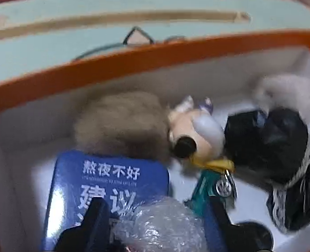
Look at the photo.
If I'm looking through this camera, how far away is the plush toy at pixel (195, 134)? Answer in a sentence.
I'd say 15.4 centimeters.
Work out how far the blue tin at pixel (106, 183) is from the plush toy at pixel (195, 134). Answer in a sentence.
I'd say 5.6 centimeters.
Depth ordering question: pixel (221, 102) in front of the blue tin at pixel (106, 183) relative to the camera?
no
how far away is pixel (150, 122) from the camera in this shot
Tell me briefly.
Somewhere near 14.5 centimeters.
Pixel (187, 194) closer than 30 centimeters to the lens?
yes
What depth does the camera see pixel (178, 151) at? Tell me briefly.
About 15.4 centimeters.
